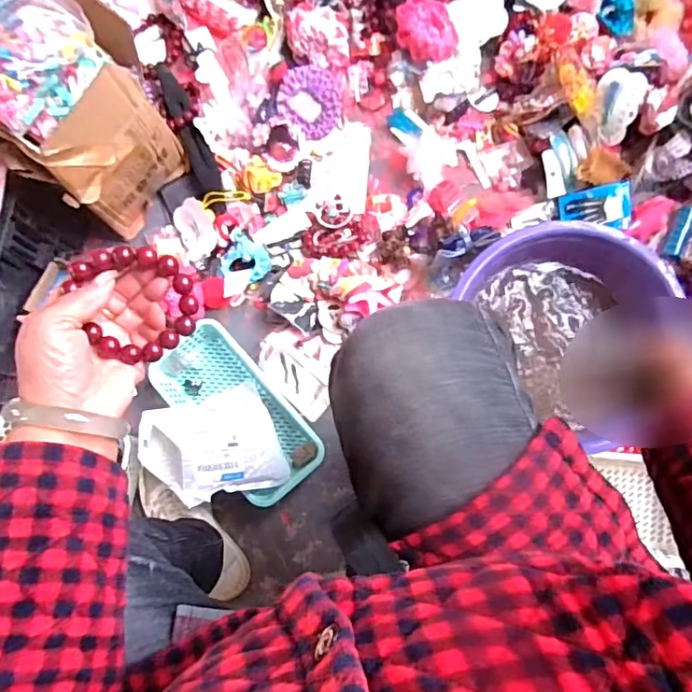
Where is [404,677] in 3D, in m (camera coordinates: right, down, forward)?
(0.022, 0.127, 0.193)

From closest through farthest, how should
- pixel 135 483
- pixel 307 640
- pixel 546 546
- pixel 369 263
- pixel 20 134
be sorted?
pixel 307 640 < pixel 546 546 < pixel 20 134 < pixel 135 483 < pixel 369 263

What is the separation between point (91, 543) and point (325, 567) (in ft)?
1.78

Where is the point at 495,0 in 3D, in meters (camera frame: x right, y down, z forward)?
(0.212, -0.488, 0.875)

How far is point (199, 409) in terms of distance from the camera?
731 mm

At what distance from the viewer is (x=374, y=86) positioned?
0.90 m

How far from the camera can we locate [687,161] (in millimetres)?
795

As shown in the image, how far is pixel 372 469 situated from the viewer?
366 millimetres

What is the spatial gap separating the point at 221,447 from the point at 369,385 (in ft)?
1.30

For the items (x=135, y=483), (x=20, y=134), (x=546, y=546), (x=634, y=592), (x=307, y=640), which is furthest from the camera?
(x=135, y=483)

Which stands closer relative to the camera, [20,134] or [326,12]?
[20,134]

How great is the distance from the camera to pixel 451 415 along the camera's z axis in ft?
1.10

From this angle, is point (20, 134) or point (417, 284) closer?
point (20, 134)

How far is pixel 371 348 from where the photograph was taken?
0.36m

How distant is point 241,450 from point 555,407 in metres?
0.43

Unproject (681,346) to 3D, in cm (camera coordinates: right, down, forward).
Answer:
(42.4, 0.9, 72.0)

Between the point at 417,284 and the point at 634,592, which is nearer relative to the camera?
the point at 634,592

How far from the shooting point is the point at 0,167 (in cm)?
63.6

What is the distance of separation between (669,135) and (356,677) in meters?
0.83

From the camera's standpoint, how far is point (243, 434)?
72.1 centimetres

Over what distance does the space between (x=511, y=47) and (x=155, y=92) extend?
1.721 feet

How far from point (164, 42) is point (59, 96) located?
0.34 m

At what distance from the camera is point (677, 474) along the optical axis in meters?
0.43
